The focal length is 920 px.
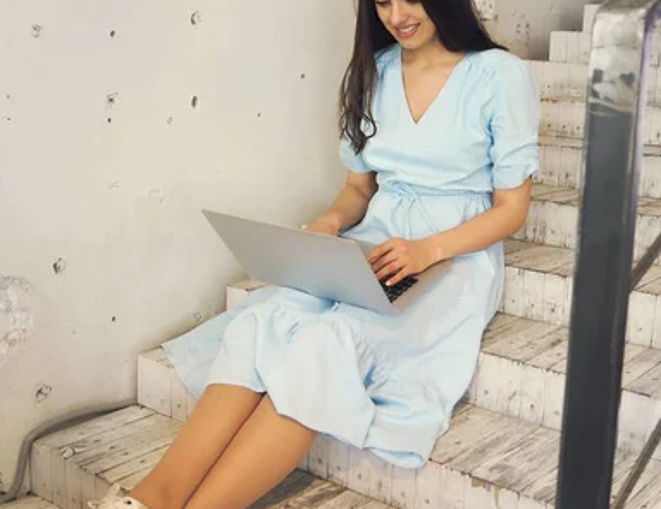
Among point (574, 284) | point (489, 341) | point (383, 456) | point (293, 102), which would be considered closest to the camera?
point (574, 284)

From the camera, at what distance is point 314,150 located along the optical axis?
2.40 m

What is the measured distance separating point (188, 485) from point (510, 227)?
2.57 feet

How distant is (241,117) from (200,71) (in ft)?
0.55

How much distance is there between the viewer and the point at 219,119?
6.99 ft

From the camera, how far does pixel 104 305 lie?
1978mm

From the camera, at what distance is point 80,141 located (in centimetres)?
185

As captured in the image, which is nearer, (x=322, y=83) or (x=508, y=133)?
(x=508, y=133)

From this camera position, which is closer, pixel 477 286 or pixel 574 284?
pixel 574 284

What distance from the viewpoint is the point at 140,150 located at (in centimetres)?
197

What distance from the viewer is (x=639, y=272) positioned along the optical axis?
0.91 metres

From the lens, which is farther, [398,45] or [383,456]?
[398,45]

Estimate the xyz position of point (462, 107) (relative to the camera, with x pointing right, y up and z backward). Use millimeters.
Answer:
(259, 289, -1822)

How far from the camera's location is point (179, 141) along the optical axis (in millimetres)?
2052

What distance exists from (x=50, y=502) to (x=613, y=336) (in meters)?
1.40

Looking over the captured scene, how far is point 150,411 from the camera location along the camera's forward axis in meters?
2.05

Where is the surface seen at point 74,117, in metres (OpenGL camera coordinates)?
(-0.51, 0.27, -1.84)

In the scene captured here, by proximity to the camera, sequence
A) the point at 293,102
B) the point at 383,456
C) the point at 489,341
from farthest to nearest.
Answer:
the point at 293,102 → the point at 489,341 → the point at 383,456

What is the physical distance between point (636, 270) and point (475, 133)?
957 millimetres

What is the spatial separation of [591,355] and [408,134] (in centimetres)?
108

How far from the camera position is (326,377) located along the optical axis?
1.56m

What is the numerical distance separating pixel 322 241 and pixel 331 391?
276mm

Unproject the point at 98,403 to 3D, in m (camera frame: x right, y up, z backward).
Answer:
(-0.51, -0.33, -2.03)
